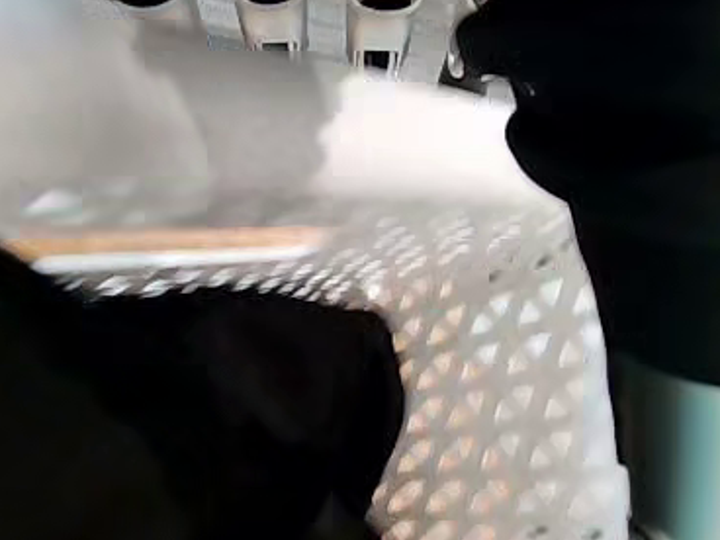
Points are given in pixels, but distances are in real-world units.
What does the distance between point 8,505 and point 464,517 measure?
0.493 feet

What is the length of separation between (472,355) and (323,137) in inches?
5.11

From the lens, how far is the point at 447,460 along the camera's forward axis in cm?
21.1

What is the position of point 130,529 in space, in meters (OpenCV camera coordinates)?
(-0.039, 0.043, 0.104)

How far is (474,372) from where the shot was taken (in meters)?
0.213

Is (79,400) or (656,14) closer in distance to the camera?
(656,14)

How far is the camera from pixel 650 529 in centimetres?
8.1

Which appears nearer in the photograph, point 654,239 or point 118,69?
point 654,239

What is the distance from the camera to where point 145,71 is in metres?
0.092

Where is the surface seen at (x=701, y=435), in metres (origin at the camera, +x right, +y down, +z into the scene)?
(0.037, 0.018, 0.069)

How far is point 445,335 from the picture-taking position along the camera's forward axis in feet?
0.691

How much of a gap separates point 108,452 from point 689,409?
8.9cm

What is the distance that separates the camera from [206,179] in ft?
0.315

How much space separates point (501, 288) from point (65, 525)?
0.477ft

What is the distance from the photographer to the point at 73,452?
10.3cm

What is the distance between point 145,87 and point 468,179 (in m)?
0.069

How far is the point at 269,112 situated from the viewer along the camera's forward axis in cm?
9.9

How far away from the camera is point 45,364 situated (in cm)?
10.6

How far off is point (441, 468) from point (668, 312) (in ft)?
0.524

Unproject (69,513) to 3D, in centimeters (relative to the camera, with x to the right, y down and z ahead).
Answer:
(-4.8, 4.0, 10.1)

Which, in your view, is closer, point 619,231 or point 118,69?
point 619,231

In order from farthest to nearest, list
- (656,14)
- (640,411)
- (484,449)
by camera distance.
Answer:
(484,449), (640,411), (656,14)

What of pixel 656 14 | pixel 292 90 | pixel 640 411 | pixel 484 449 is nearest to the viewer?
pixel 656 14
